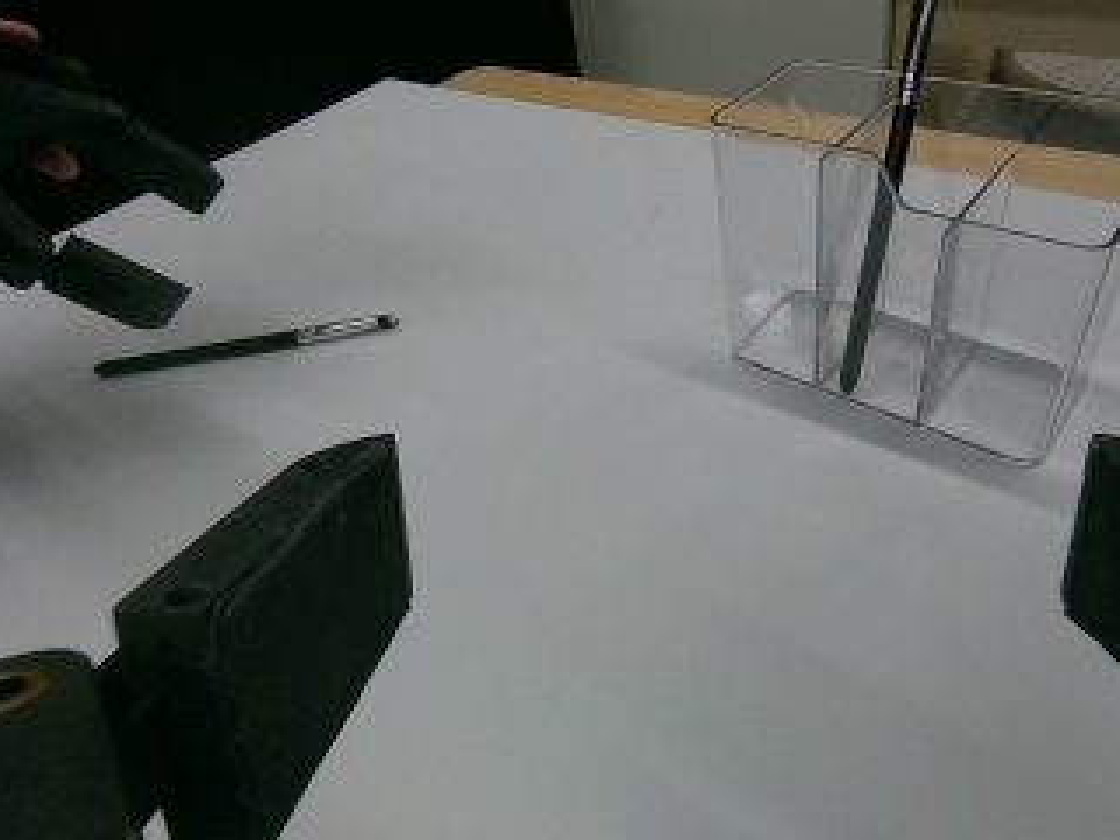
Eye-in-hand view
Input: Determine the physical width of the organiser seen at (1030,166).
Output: 12.7 centimetres
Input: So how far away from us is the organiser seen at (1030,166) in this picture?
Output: 25.3 centimetres
